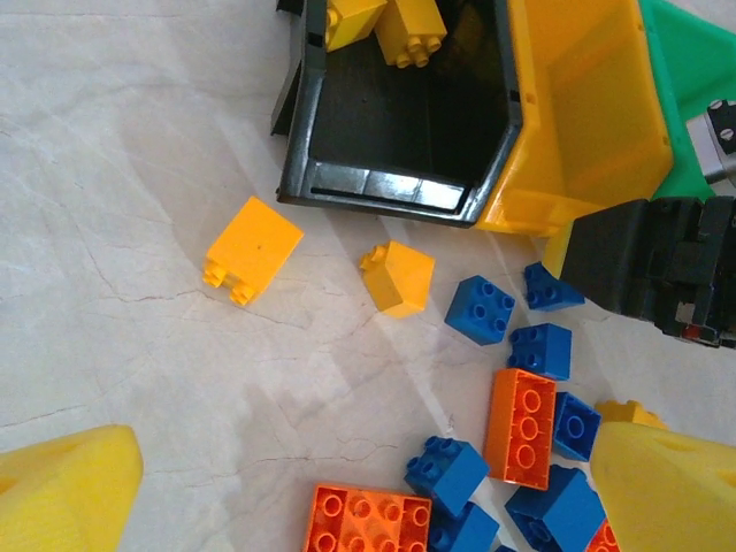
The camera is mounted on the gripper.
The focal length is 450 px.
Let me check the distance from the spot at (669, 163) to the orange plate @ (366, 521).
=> 0.280 m.
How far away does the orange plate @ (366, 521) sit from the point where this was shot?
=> 0.215 m.
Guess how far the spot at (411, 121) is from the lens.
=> 0.308 m.
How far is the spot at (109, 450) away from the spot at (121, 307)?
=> 0.151 m.
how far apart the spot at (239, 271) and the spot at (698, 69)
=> 0.414 m.
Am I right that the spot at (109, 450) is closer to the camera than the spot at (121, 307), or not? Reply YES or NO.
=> YES.
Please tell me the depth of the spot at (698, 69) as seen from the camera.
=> 0.375 m.
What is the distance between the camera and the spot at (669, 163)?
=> 0.284 m.
